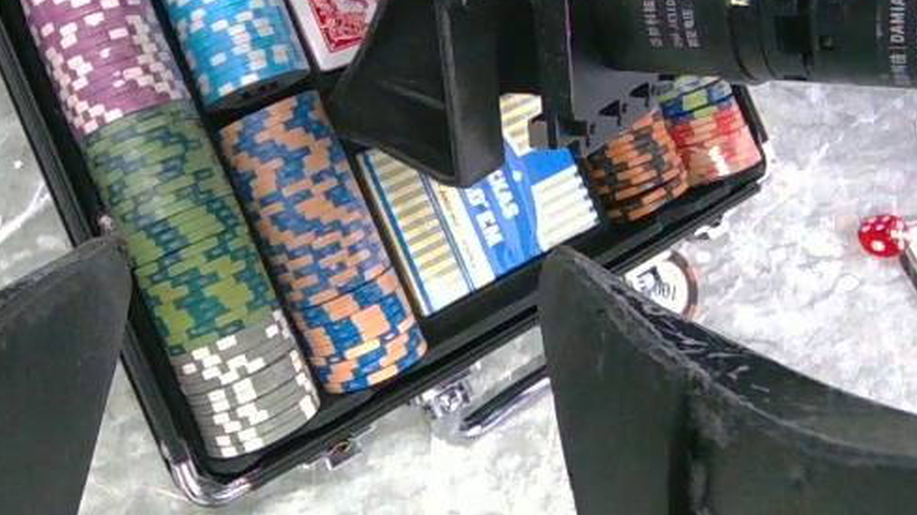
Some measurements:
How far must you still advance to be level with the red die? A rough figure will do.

Approx. 0.17 metres

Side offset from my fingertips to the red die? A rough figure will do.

0.29 metres right

